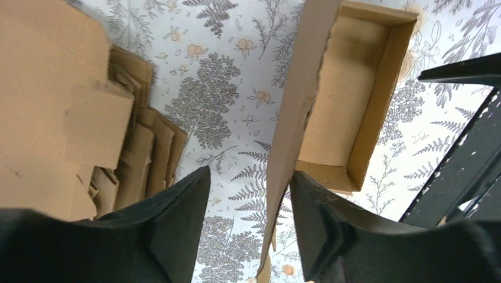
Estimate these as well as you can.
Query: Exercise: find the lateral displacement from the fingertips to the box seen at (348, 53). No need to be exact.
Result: Maybe 11 centimetres to the right.
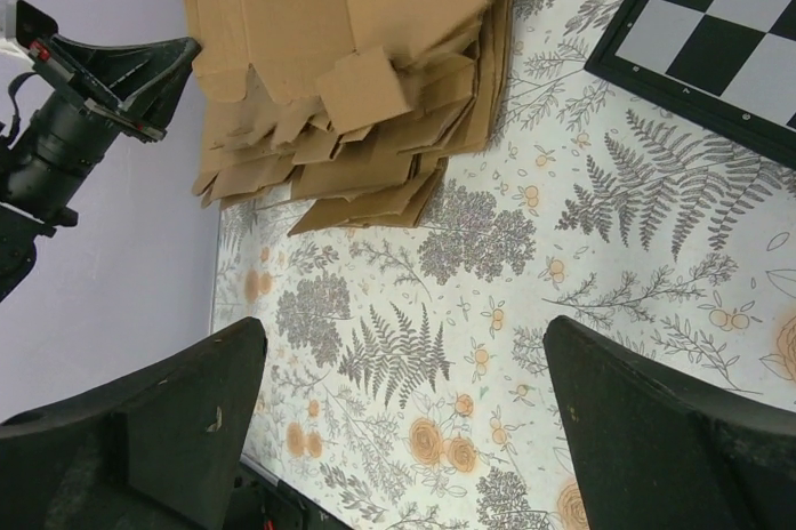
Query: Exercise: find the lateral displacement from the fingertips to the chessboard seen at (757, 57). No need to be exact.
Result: Maybe 18 centimetres to the right.
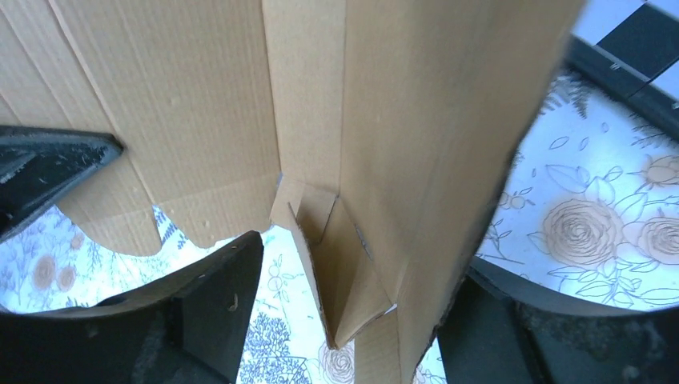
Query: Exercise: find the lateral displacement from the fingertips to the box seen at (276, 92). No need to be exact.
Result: Maybe 4 centimetres to the left.
